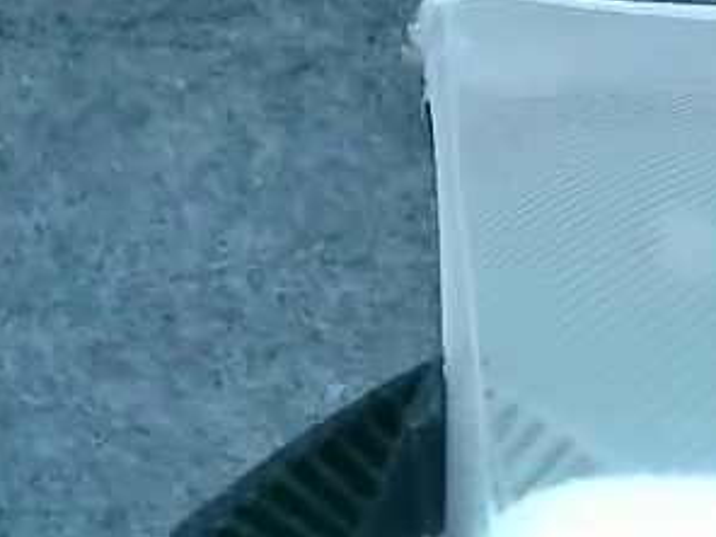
> Does the surface at (x=163, y=305) lie beyond 0.2 m of the camera? (Y/N)
Y
> How far do you reckon the surface at (x=163, y=305) is from the surface at (x=526, y=206)?
0.120 m
> Could you estimate how far the surface at (x=497, y=112) is from the camera?
0.229 m
